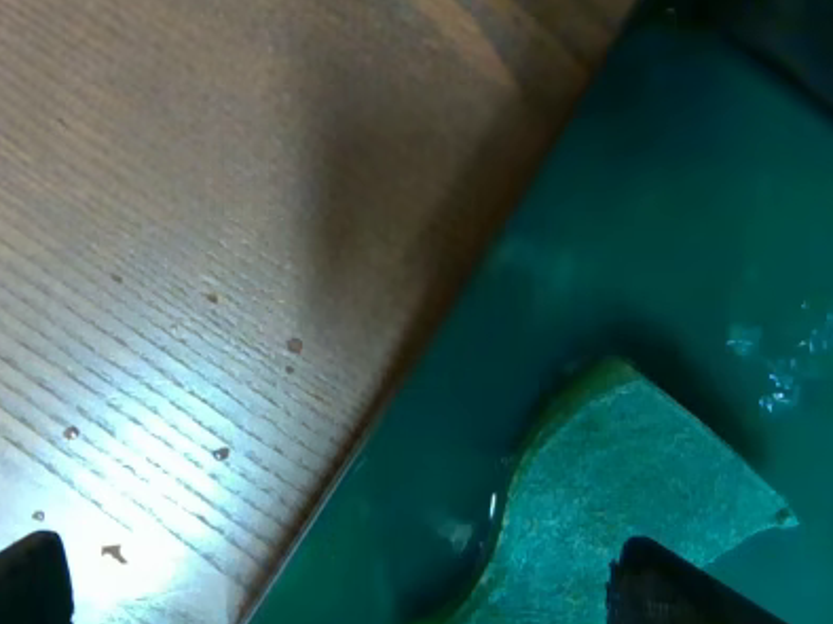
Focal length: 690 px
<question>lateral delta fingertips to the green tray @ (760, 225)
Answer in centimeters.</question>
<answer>13.3 cm right</answer>
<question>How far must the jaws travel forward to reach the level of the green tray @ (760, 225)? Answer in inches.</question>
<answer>5.4 in</answer>
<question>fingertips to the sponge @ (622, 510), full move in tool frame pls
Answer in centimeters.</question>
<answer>8.2 cm right; 6.1 cm down; 8.3 cm forward</answer>
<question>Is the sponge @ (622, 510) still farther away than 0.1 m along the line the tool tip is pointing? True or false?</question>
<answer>false</answer>
